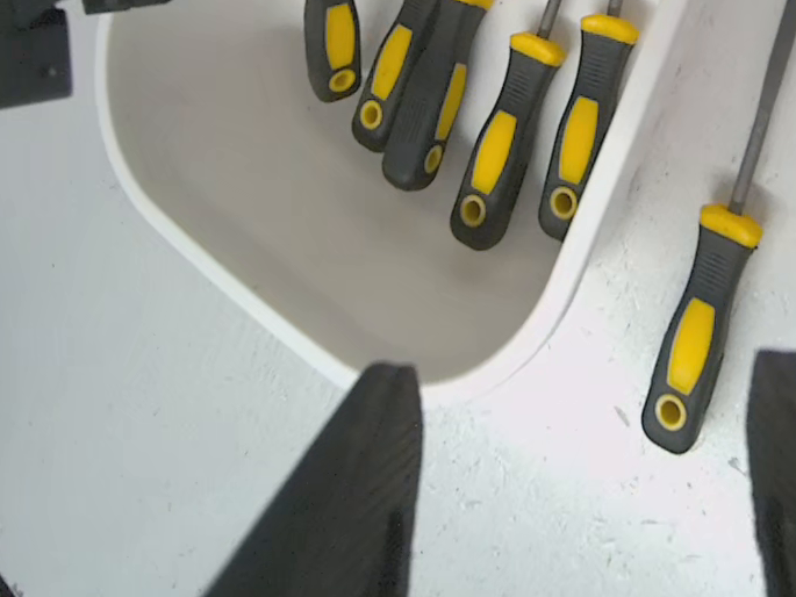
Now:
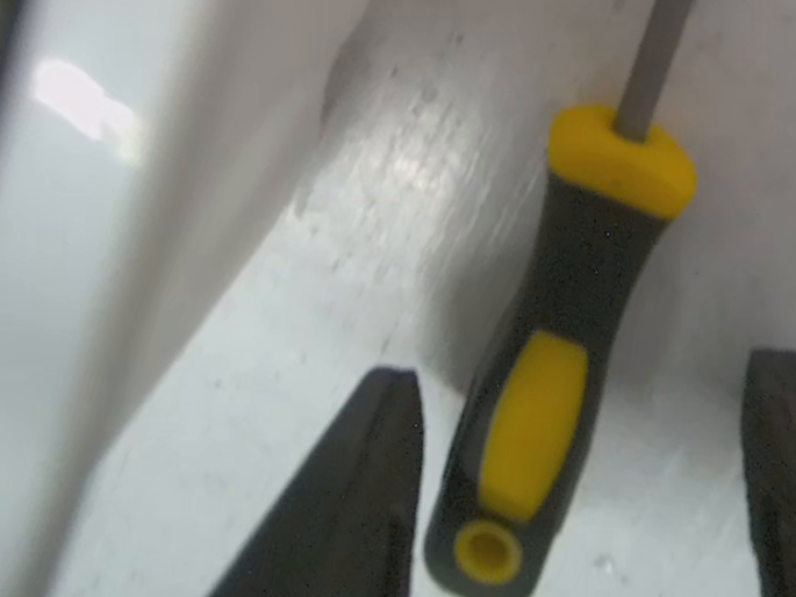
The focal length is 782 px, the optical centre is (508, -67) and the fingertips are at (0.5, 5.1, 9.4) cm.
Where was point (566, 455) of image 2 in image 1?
[705, 361]
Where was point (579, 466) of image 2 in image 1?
[713, 367]
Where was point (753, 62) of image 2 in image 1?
[793, 186]
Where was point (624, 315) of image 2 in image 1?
[734, 292]
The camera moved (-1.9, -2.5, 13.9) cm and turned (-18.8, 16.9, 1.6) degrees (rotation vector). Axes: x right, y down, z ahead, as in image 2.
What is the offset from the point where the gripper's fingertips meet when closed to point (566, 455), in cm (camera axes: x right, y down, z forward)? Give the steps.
In image 1: (705, 361)
Lens distortion: small
Corrected for the turn = (705, 361) rotated by (18.8, -16.9, -1.6) degrees = (467, 59)
Shift in y = 59 - 455 = -396 px
Pixels from centre = 59 - (-67) = 126 px
Depth = (focal length * move down - pixels from centre * move ahead) / shift = (782 * (-2.5) - 126 * 13.9) / (-396) = (-1955 - 1751.4) / (-396) = -3706.4 / (-396) = 9.4 cm
Right of the camera ~ 0.7 cm
Down from the camera ~ 5.8 cm
From the fingertips = (right, down, depth) - fingertips = (0.7, 5.8, 9.4) - (0.5, 5.1, 9.4) = (0.2, 0.7, 0.0) cm
Between the fingers? yes
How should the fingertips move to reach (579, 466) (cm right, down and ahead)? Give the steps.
In image 1: (713, 367)
Lens distortion: small
Corrected for the turn = (713, 367) rotated by (18.8, -16.9, -1.6) degrees = (474, 63)
Shift in y = 63 - 466 = -403 px
Pixels from centre = 63 - (-67) = 130 px
Depth = (focal length * move down - pixels from centre * move ahead) / shift = (782 * (-2.5) - 130 * 13.9) / (-403) = (-1955 - 1807) / (-403) = -3762 / (-403) = 9.3 cm
Right of the camera ~ 0.8 cm
Down from the camera ~ 6.0 cm
From the fingertips = (right, down, depth) - fingertips = (0.8, 6.0, 9.3) - (0.5, 5.1, 9.4) = (0.3, 0.9, -0.1) cm
Between the fingers? yes
